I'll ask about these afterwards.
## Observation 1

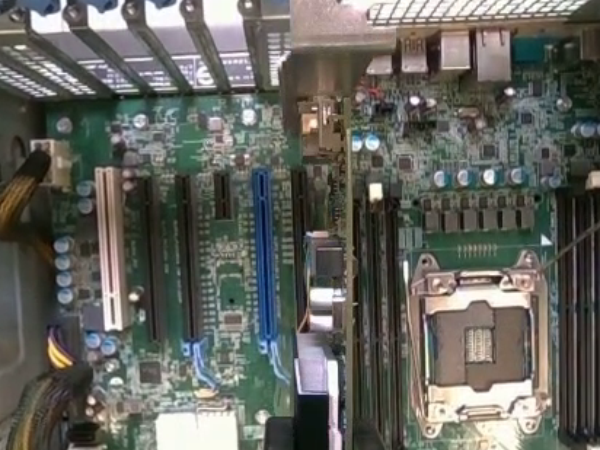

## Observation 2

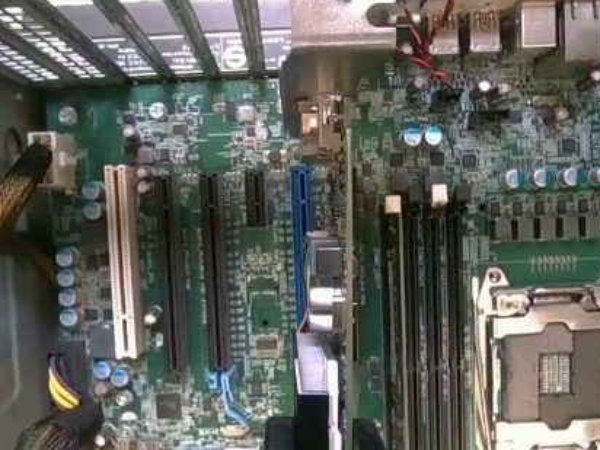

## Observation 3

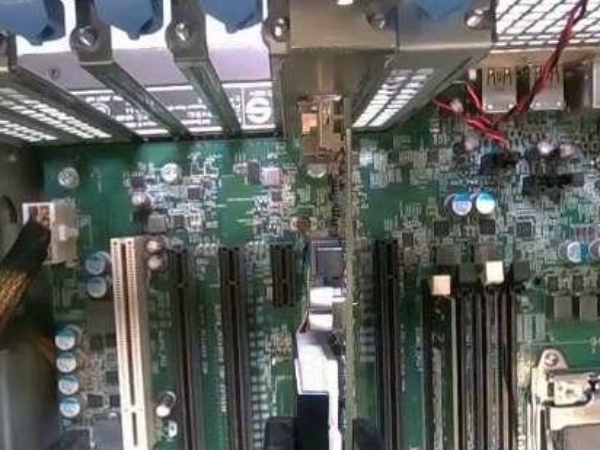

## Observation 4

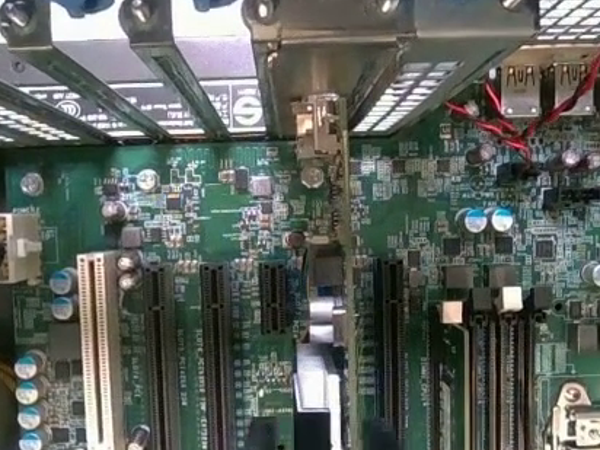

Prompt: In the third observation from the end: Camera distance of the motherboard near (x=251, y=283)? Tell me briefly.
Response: That's 26.3 cm.

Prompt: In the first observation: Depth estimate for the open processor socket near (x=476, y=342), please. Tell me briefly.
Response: Its depth is about 31.4 cm.

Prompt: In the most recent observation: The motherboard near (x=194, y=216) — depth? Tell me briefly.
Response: Depth: 20.2 cm.

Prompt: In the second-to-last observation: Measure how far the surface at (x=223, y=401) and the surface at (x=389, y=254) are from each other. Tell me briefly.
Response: roughly 8.9 cm

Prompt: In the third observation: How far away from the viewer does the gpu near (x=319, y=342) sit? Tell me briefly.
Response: Its depth is about 15.8 cm.

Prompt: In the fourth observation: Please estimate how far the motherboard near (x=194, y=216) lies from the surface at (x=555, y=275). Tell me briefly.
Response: roughly 13.0 cm

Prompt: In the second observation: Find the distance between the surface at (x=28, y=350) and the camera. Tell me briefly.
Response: Estimated at 24.1 cm.

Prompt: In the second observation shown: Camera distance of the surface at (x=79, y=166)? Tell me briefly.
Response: Estimated at 25.9 cm.

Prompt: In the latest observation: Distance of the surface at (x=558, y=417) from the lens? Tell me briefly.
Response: It's roughly 20.6 cm from the lens.

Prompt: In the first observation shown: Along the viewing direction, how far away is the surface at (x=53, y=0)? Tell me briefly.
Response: The camera is 19.2 cm from the surface at (x=53, y=0).

